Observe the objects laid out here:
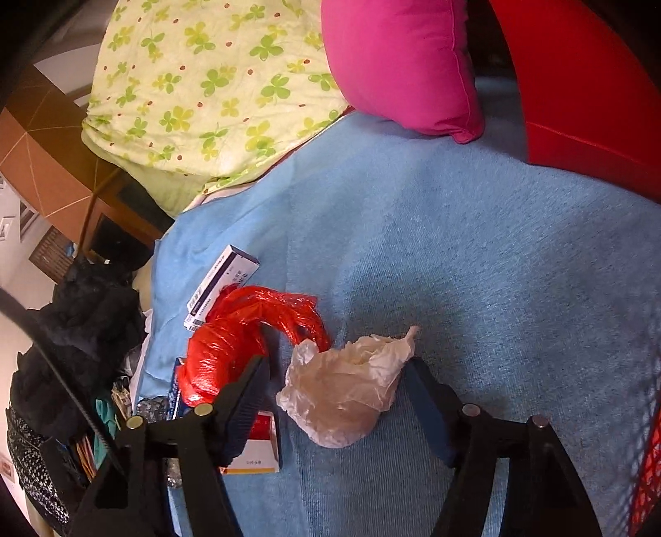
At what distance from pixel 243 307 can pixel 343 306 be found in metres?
0.07

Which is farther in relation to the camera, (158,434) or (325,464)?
(325,464)

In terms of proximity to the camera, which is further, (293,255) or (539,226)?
(293,255)

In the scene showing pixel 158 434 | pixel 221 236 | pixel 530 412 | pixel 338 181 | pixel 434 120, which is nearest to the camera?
pixel 158 434

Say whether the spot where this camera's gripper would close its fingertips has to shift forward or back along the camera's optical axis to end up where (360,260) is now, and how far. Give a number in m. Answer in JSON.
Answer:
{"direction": "forward", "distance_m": 0.068}

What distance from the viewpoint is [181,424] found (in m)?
0.06

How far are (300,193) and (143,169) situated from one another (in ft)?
2.90

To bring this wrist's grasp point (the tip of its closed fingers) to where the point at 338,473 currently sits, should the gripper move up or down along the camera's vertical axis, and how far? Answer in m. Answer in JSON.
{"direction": "down", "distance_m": 0.073}

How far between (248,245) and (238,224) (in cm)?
12.1

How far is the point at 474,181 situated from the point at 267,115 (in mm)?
660

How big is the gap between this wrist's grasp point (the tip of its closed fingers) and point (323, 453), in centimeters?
6.6

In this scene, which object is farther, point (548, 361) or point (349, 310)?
point (349, 310)

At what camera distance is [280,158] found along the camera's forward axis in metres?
0.59

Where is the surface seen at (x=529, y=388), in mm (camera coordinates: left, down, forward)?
(-97, 48, 93)

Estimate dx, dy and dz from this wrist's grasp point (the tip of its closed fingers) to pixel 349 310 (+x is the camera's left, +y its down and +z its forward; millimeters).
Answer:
(-10, -23, 53)

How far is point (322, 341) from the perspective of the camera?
0.567 feet

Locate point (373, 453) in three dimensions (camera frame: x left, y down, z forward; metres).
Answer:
(-0.022, 0.091, 0.122)

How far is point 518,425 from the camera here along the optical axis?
2.40 inches

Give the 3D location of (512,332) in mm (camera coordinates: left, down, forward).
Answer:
(-96, 22, 112)

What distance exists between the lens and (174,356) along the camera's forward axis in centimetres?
36.0

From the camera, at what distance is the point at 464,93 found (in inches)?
6.69

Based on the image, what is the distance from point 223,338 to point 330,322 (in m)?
0.08

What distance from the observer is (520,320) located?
11.1 cm

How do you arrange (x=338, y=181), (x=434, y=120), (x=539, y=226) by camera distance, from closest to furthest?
(x=539, y=226), (x=434, y=120), (x=338, y=181)

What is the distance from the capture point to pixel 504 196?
149 millimetres

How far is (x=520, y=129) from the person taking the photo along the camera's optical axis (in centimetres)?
16.2

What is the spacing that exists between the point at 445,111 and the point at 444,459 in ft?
0.92
